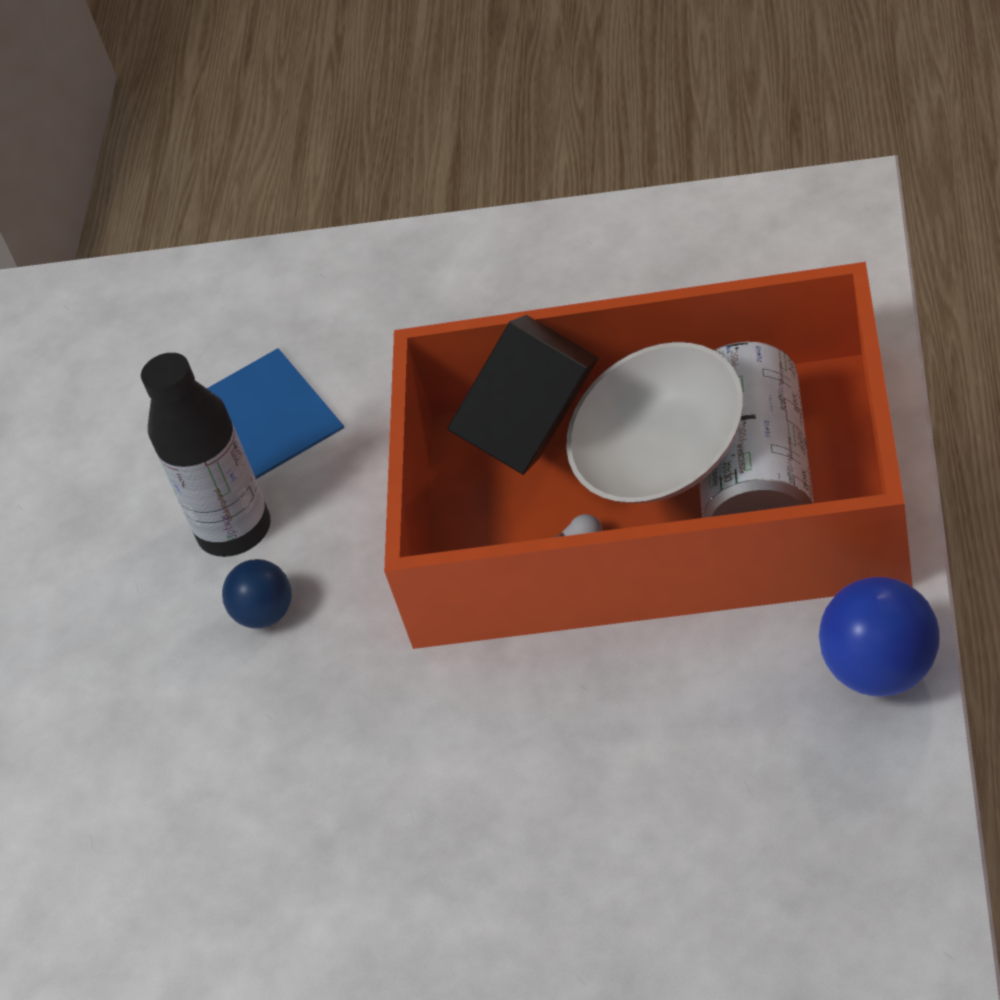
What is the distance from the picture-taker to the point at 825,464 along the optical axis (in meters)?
1.404

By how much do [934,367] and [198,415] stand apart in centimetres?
143.3

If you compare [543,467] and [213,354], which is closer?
[543,467]

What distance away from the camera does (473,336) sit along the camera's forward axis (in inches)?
56.92

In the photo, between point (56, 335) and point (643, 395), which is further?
point (56, 335)

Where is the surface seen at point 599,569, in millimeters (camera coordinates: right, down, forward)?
(58, 40, 1321)

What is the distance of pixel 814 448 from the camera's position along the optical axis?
1415 millimetres

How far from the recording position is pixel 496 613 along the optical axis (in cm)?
135.1

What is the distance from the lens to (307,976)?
4.070ft

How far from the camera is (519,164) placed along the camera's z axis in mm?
3014

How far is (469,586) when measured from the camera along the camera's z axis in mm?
1332

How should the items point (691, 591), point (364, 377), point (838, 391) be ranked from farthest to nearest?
point (364, 377), point (838, 391), point (691, 591)

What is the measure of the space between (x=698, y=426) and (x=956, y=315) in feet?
4.565

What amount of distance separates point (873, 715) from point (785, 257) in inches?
15.08

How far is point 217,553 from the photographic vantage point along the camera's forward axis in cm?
145.5

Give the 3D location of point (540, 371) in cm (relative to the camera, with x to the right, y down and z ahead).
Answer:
(2.4, -7.6, 134.3)

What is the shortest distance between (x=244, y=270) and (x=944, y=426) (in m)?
1.160
